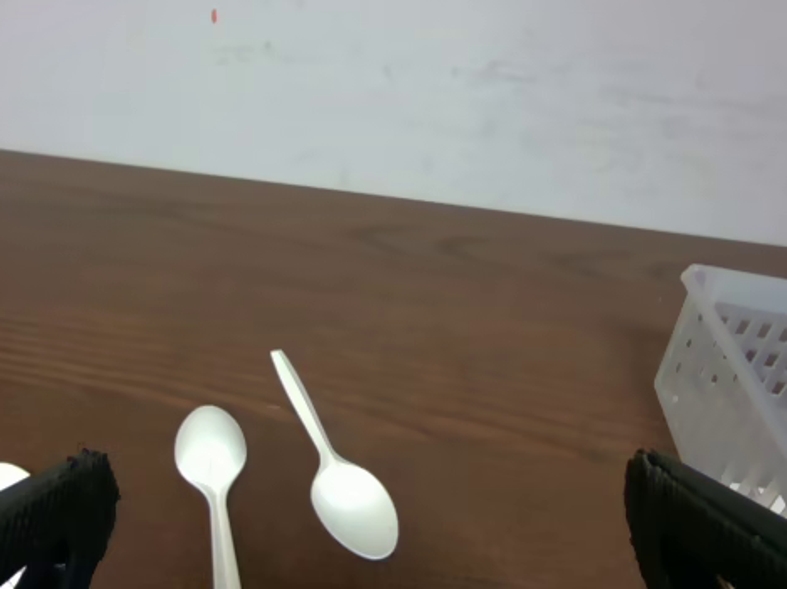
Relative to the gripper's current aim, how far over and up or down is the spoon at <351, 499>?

Left: 0.6 cm and down: 14.0 cm.

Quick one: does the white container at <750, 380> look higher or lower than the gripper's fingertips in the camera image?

Higher.

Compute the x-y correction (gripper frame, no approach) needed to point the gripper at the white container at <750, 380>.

Right: 18.3 cm and down: 7.9 cm.

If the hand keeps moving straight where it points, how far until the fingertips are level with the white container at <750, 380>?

About 13.9 cm.

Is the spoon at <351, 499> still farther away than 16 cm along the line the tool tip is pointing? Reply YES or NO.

NO.

